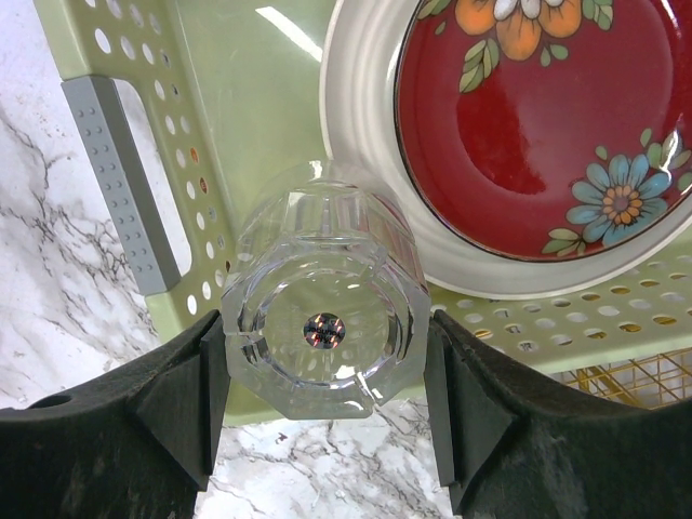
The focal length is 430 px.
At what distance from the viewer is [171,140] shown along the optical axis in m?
0.186

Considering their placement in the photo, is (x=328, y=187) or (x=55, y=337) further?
(x=55, y=337)

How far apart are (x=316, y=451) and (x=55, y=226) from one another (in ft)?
0.701

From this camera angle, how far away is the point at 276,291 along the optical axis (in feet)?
0.375

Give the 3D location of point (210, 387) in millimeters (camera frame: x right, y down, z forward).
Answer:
(-37, 33, 111)

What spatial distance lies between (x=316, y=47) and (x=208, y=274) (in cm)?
12.5

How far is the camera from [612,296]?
8.15 inches

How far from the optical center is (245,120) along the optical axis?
0.731 feet

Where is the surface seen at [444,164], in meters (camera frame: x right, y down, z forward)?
(0.047, -0.048, 0.209)

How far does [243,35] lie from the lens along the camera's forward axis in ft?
0.691

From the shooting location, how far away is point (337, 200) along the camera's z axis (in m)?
0.132

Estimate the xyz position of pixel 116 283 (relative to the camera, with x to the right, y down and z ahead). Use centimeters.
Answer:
(-13.9, 1.3, 25.0)

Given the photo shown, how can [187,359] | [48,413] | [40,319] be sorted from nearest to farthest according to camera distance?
[48,413]
[187,359]
[40,319]

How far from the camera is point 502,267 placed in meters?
0.226

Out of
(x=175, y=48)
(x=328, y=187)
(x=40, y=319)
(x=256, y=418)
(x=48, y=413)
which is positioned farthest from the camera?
(x=40, y=319)

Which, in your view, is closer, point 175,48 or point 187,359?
point 187,359

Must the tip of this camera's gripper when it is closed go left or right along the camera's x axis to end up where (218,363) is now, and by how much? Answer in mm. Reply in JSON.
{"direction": "left", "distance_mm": 31}

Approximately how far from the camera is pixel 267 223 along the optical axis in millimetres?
131

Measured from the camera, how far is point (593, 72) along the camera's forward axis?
19.8cm

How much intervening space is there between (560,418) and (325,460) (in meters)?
0.265

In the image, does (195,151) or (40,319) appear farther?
(40,319)

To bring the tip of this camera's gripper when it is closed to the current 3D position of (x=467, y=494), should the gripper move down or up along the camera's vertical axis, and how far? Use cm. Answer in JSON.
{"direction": "down", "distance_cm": 3.3}

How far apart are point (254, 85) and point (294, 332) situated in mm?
152

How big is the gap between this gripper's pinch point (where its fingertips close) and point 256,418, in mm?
66

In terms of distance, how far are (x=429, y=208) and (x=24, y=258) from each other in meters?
0.234

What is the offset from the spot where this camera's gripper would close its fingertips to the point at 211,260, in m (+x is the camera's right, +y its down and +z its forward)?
(-0.061, -0.021, 0.055)

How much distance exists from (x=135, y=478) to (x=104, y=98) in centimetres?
12.7
